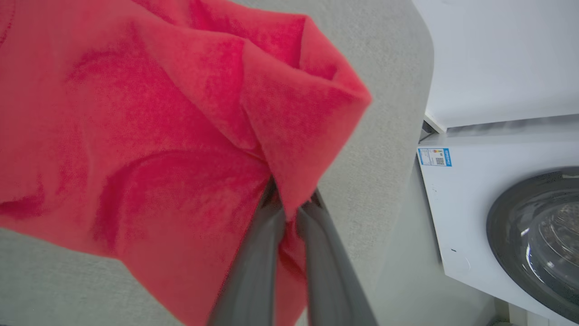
The surface at (332, 20) lies at a distance from the surface at (179, 193) of about 22.4 cm.
The distance between the lens and the surface at (199, 187) is 13.9 cm.
The front-to-back separation from the surface at (179, 193) back to the surface at (524, 28) is 27.6 cm.
The distance from the camera to the surface at (500, 193) exceeds that to the surface at (332, 20) by 44.9 cm.
The camera is separated from the surface at (174, 249) by 13.9 cm.
Seen from the camera, the surface at (59, 296) lies at a depth of 14.0 cm.
The actual distance between the surface at (174, 249) and the surface at (524, 28) is close to 69.6 cm.
